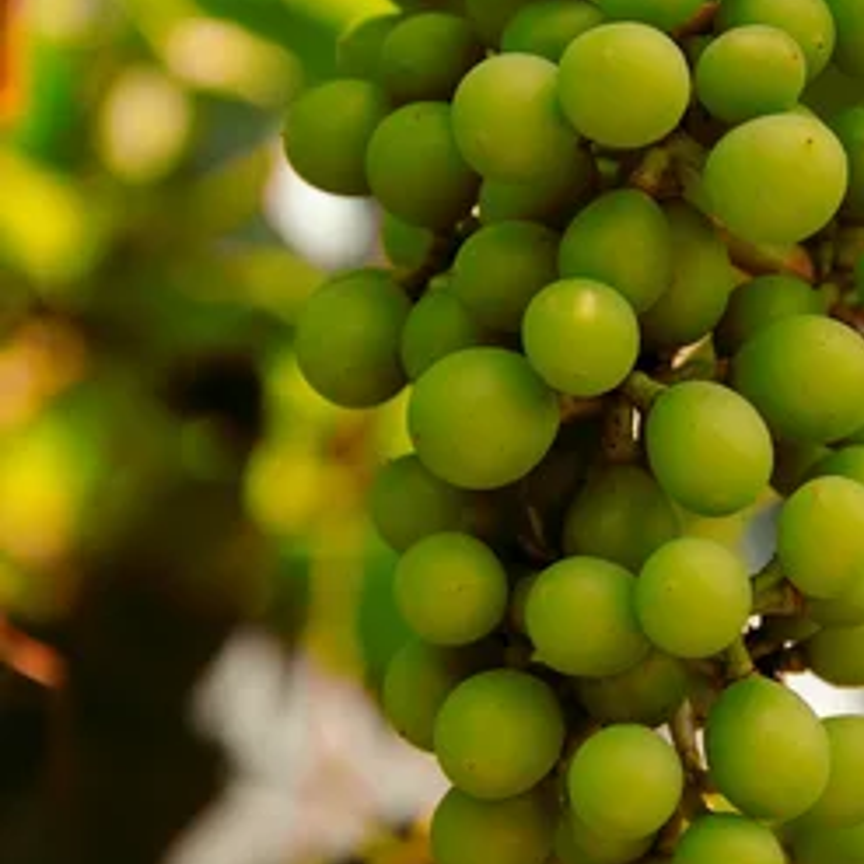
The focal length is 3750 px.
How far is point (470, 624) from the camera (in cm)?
40.1
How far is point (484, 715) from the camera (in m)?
0.395
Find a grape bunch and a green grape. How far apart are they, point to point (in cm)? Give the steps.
Grape bunch: at (662, 425), depth ≈ 39.4 cm
Green grape: at (480, 418), depth ≈ 39.5 cm
Difference in the image plane ≈ 1.9 cm
Depth difference = 39.5 - 39.4 = 0.1 cm
Distance = sqrt(difference in the image plane^2 + depth difference^2) = sqrt(1.9^2 + 0.1^2) = 1.9 cm
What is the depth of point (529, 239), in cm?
41.0
